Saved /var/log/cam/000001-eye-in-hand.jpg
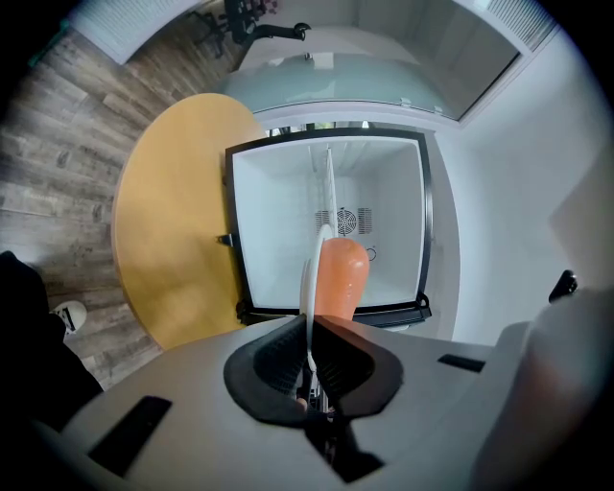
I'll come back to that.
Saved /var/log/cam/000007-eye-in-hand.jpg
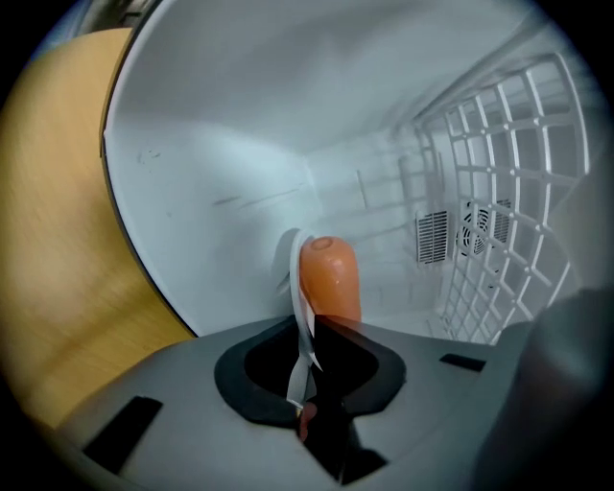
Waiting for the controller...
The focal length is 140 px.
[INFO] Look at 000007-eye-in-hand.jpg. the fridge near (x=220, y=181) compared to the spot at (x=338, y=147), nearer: The fridge near (x=220, y=181).
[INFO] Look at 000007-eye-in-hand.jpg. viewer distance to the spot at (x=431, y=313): 9.2 inches.
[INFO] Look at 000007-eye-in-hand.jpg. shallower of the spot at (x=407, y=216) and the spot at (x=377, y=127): The spot at (x=377, y=127).
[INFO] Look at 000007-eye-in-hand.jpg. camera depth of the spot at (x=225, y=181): 2.9 inches.
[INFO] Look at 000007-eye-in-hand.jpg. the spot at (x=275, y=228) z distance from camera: 4.7 inches.
